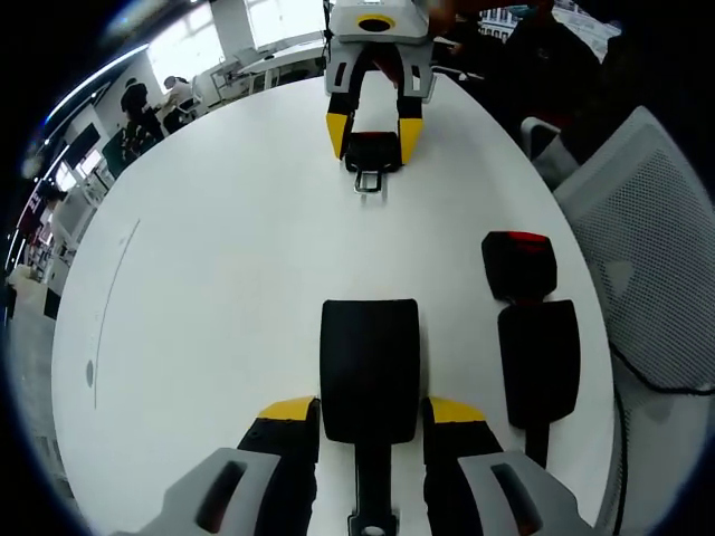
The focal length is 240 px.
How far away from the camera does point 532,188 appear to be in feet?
0.626

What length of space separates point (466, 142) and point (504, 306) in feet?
0.656

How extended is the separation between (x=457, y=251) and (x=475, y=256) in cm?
1.4

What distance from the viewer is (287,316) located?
0.148m

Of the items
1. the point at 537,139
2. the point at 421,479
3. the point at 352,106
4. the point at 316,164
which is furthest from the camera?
the point at 537,139

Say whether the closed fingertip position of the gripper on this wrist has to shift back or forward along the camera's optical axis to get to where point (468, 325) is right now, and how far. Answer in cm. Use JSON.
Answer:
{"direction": "forward", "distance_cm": 2.4}

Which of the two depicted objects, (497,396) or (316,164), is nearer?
(497,396)

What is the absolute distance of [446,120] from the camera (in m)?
0.250

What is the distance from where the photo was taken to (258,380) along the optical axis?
0.428 ft

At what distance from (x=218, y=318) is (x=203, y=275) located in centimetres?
4.7

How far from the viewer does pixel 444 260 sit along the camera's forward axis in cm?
15.9

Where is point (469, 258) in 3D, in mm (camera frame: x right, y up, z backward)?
(73, 18, -159)

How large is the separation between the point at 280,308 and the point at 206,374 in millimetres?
78

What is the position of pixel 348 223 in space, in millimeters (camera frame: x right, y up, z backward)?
(-16, 46, -177)

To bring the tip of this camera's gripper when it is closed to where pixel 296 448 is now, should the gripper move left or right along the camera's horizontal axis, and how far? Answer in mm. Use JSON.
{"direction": "left", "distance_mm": 27}

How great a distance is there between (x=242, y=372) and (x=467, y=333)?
0.147m

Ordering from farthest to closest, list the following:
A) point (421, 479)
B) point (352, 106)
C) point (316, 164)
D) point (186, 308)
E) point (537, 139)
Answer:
point (537, 139) → point (316, 164) → point (352, 106) → point (186, 308) → point (421, 479)

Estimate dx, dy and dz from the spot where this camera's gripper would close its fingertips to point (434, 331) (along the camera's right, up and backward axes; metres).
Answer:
(0.036, 0.029, -0.023)

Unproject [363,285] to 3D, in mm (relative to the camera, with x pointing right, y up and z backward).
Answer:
(-3, -1, -155)

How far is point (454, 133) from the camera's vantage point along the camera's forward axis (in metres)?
0.233

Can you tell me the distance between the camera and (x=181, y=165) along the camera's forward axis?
10.41 inches

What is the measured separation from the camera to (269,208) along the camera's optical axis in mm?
191

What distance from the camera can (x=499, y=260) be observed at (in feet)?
0.436

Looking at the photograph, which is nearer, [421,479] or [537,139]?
[421,479]

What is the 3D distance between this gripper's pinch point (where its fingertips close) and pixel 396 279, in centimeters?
7.4

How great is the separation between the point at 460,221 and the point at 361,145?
0.363ft

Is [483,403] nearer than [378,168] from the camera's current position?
Yes
